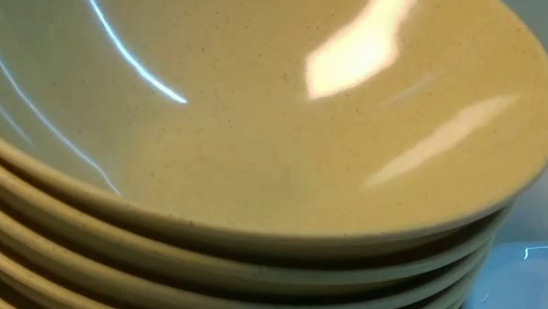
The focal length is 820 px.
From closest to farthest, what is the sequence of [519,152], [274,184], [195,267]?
[195,267] < [519,152] < [274,184]

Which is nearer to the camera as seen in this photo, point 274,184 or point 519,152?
point 519,152

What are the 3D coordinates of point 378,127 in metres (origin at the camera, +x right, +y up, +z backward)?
(0.044, 0.011, -0.351)

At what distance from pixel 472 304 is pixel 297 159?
0.324 feet

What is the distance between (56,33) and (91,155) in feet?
0.164

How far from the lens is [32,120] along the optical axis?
313 millimetres

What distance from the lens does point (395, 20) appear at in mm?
361

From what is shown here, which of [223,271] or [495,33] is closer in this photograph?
[223,271]

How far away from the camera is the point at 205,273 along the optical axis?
0.696 ft

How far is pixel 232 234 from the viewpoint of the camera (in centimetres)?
20.5

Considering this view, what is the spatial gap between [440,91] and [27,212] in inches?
7.20

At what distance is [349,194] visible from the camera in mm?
336

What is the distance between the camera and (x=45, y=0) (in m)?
0.326

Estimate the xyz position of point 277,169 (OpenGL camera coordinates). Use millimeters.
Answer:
(1, -6, -354)

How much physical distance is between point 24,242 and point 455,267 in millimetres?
132

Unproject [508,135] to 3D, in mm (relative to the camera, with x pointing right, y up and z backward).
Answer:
(82, 6, -293)

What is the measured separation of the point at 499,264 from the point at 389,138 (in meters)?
0.067

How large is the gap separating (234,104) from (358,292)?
0.154 m

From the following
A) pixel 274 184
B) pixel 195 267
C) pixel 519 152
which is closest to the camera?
pixel 195 267

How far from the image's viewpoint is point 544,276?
0.328m

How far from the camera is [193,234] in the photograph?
0.683ft

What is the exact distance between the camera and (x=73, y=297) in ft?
0.722
